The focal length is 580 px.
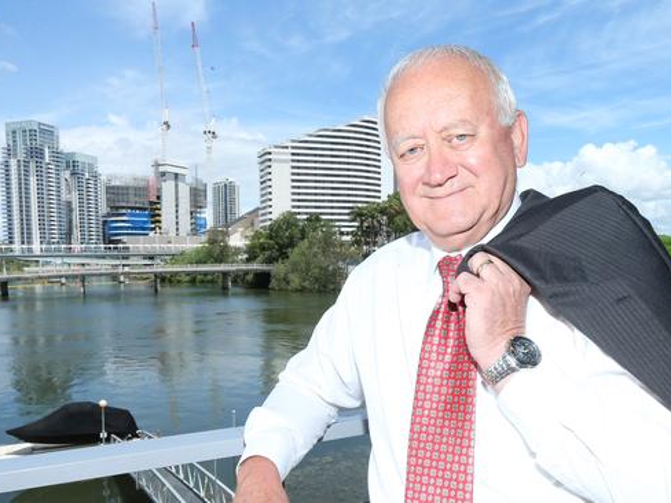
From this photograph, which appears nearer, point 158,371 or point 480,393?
point 480,393

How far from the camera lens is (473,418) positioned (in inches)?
39.3

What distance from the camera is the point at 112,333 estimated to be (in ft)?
96.3

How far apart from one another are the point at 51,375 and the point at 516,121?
72.9 feet

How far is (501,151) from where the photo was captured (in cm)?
113

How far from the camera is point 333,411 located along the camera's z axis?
1334 millimetres

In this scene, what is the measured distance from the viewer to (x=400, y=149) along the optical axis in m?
1.18

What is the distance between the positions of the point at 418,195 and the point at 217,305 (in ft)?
137

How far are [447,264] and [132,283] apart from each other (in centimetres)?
8407

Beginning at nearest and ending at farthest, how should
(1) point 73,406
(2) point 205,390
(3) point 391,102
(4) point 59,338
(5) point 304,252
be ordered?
(3) point 391,102, (1) point 73,406, (2) point 205,390, (4) point 59,338, (5) point 304,252

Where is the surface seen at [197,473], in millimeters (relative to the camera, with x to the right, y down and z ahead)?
(-691, 1115, 2941)

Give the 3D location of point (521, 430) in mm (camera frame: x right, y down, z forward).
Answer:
(261, 251, 798)

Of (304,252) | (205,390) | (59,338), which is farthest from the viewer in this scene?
(304,252)

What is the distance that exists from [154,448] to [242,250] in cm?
6705

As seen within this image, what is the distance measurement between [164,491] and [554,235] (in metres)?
7.01

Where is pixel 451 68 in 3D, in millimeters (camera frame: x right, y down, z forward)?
(225, -355, 1108)

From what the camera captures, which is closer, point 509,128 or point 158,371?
point 509,128

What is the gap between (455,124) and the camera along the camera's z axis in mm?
1105

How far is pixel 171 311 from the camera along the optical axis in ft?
127

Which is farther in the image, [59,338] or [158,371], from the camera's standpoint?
[59,338]

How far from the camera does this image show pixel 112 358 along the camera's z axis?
23120mm

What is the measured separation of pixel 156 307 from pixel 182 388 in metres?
25.0

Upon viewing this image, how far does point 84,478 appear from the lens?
45.1 inches
